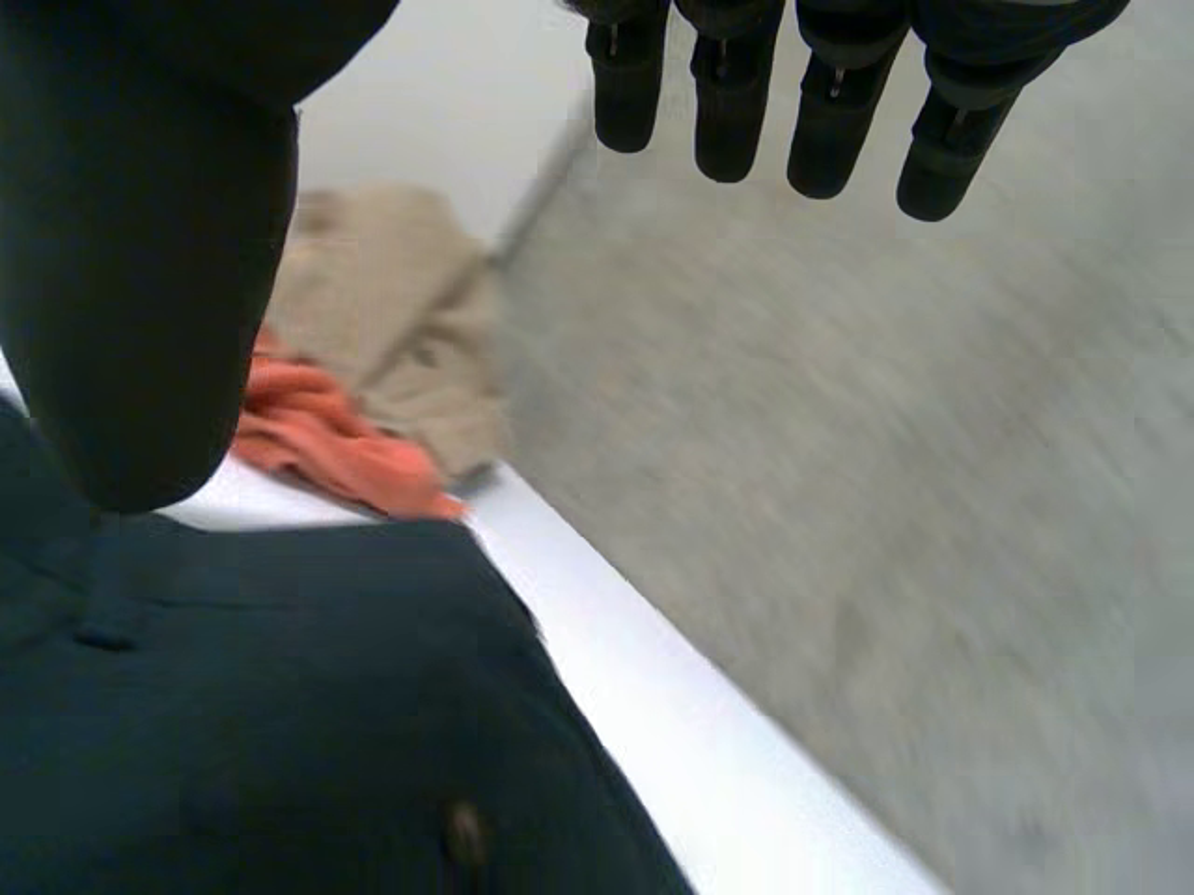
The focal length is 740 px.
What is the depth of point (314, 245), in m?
0.630
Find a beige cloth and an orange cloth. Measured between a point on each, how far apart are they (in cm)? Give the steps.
Beige cloth: pixel (383, 317), depth ≈ 62.3 cm
Orange cloth: pixel (327, 439), depth ≈ 47.2 cm
Gap across the image ≈ 10.4 cm
Depth gap = 62.3 - 47.2 = 15.1 cm
Straight-line distance = √(gap across the image² + depth gap²) = √(10.4² + 15.1²) = 18.3 cm
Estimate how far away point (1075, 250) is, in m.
0.573
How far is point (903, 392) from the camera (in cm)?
62.5
